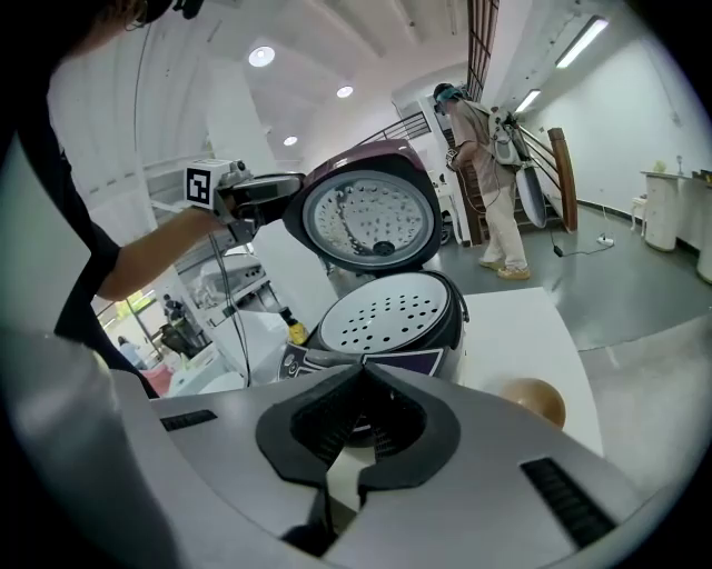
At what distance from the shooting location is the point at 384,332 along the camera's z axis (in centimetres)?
28.8

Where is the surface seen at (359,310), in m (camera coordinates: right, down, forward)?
(-0.012, 0.064, 0.385)

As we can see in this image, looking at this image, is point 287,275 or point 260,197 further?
point 287,275

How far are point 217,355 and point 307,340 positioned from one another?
58.40 inches

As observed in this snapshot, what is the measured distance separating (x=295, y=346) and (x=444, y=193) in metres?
2.602

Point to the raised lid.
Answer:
(361, 218)

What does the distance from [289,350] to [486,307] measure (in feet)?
1.678

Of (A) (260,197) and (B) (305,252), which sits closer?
(A) (260,197)

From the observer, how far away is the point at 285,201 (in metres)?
0.270

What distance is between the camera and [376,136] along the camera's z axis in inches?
197.18

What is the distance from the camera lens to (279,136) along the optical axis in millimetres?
4819

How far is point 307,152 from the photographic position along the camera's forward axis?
20.230ft

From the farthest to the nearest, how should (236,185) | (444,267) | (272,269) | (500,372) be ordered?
(444,267) → (272,269) → (500,372) → (236,185)

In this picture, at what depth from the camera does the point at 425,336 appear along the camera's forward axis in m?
0.187

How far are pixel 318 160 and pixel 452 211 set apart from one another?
6.823 metres

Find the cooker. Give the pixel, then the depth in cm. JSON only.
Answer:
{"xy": [383, 318], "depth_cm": 32.8}

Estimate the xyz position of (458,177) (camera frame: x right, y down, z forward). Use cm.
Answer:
(115.8, -131.1, 171.5)

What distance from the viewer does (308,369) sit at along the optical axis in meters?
0.174

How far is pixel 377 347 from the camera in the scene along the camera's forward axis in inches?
10.25
